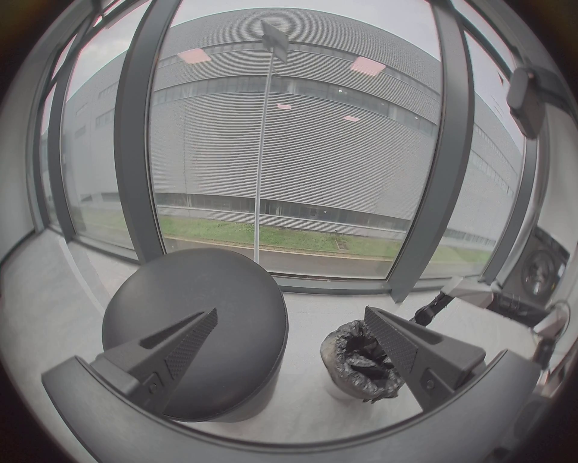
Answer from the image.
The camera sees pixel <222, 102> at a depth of 46.0 cm.
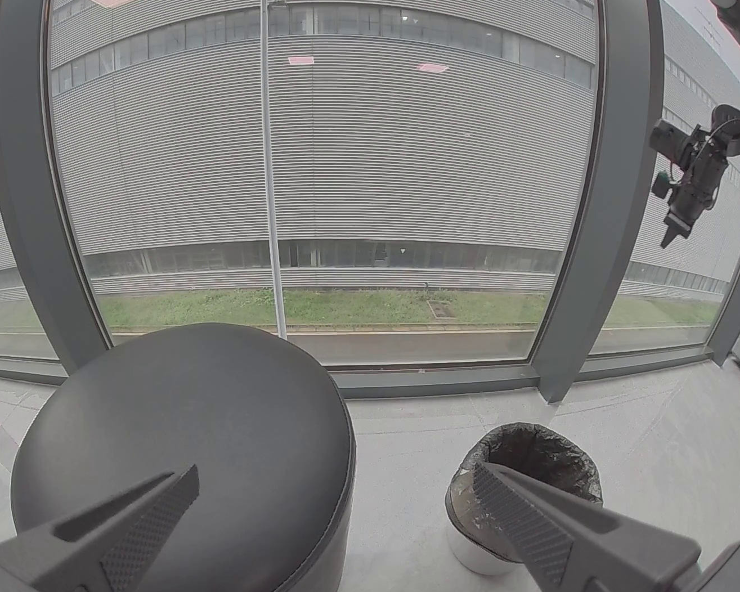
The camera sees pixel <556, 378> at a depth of 77.0 cm.
